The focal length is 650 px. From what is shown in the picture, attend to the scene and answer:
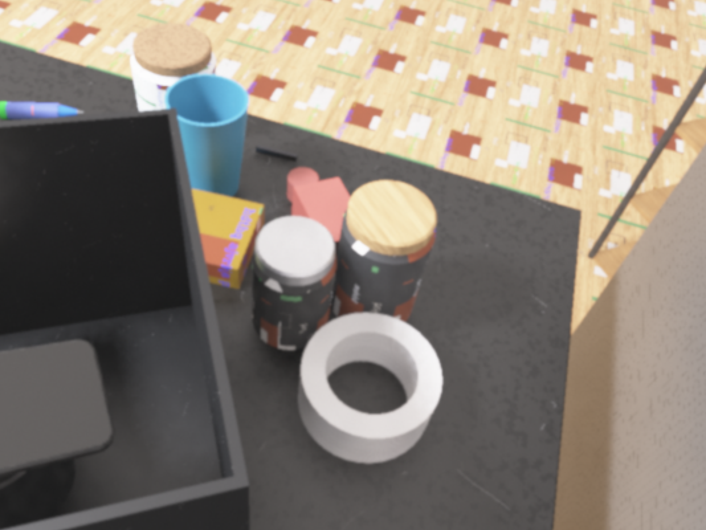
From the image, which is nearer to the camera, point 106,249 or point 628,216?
point 106,249

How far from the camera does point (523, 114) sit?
7.358 feet

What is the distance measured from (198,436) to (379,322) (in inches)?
6.84

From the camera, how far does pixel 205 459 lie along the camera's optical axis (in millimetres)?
509

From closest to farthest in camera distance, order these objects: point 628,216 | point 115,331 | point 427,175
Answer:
point 115,331 < point 427,175 < point 628,216

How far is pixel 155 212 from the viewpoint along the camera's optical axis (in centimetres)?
49.5

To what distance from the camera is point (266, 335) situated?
56.9 cm

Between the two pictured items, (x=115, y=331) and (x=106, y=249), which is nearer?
(x=106, y=249)

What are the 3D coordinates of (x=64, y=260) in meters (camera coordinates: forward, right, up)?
(0.507, -0.223, 0.004)

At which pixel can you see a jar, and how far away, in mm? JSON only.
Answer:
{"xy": [292, 281], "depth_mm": 504}

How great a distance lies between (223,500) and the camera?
0.289 m

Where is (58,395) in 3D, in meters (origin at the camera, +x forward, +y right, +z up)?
(0.362, -0.163, -0.072)

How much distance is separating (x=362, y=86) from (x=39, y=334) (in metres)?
1.823

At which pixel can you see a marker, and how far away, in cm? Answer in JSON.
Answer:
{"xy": [33, 110], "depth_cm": 71.5}

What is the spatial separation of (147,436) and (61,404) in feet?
0.544

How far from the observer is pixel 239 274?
23.72 inches

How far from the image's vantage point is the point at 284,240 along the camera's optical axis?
0.519m

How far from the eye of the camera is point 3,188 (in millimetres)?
439

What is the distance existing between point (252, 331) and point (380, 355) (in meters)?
0.118
